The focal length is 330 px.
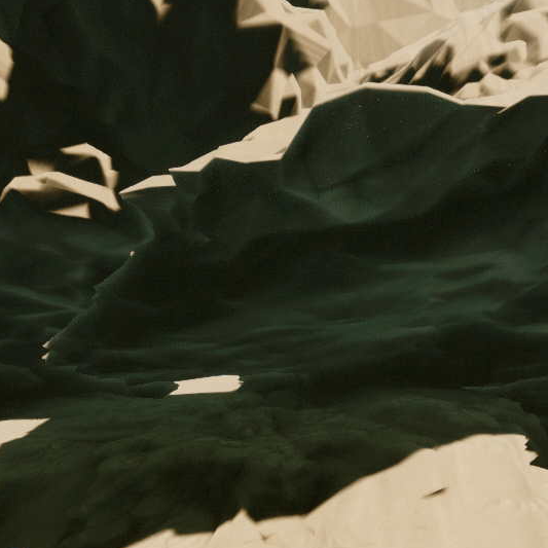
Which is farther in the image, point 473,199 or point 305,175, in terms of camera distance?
point 473,199

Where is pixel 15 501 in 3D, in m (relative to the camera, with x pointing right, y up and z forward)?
(-5.47, -4.82, 6.88)

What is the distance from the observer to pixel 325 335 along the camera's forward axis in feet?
30.2

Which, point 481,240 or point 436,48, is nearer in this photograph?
point 481,240

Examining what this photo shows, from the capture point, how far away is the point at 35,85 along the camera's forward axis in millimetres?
9385

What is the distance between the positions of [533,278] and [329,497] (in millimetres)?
6822

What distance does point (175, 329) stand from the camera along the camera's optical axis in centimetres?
603

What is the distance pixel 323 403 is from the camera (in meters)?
12.4

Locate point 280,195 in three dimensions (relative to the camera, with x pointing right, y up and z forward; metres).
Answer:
(0.09, 1.05, 4.49)

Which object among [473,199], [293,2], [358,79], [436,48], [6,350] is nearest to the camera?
[473,199]

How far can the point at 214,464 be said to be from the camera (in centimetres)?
727

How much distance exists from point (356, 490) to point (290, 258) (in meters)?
4.37

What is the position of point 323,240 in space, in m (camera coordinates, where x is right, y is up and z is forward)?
(0.78, 0.53, 5.20)

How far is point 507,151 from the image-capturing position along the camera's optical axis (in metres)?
4.63

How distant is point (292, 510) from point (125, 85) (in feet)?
37.9

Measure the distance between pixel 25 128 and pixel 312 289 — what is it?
956 centimetres

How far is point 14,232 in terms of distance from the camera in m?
10.5

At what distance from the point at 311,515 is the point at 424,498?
1991 millimetres

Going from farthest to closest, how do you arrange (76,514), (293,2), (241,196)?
(293,2)
(76,514)
(241,196)

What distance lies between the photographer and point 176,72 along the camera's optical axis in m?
9.35

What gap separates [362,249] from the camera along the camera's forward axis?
5.29 m

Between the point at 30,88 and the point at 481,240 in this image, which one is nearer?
the point at 481,240

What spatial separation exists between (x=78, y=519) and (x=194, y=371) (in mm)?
4360
